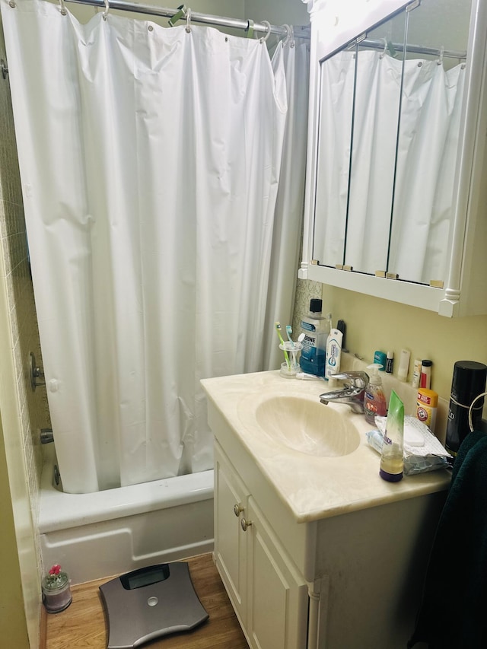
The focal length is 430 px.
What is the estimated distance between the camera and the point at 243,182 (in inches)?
65.1

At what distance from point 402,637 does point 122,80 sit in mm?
1827

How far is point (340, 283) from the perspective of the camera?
1.33 metres

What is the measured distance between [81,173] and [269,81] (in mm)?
771

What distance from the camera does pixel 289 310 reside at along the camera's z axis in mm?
1870

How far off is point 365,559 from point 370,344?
640 millimetres

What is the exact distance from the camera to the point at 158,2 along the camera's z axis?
1.91 meters

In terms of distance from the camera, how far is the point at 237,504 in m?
1.28

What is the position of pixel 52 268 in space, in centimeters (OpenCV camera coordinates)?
(-68, -20, 151)

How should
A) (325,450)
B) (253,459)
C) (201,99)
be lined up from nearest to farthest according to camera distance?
(253,459) < (325,450) < (201,99)

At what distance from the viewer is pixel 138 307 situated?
1.64 m

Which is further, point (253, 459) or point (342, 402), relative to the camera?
point (342, 402)

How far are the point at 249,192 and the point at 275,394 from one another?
0.81 m

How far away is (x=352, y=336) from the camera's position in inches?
57.5

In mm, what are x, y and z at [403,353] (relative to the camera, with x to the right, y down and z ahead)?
(449, 81, 1201)

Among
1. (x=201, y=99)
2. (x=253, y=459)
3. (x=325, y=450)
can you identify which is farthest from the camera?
(x=201, y=99)

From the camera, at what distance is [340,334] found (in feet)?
4.61

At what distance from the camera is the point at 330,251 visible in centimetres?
142

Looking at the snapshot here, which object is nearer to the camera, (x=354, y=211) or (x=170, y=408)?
(x=354, y=211)

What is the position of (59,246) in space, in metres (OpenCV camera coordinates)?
(-0.65, -0.27, 1.50)

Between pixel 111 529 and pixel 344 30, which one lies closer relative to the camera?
pixel 344 30

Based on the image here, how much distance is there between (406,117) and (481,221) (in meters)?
0.37

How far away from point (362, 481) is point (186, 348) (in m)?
0.99
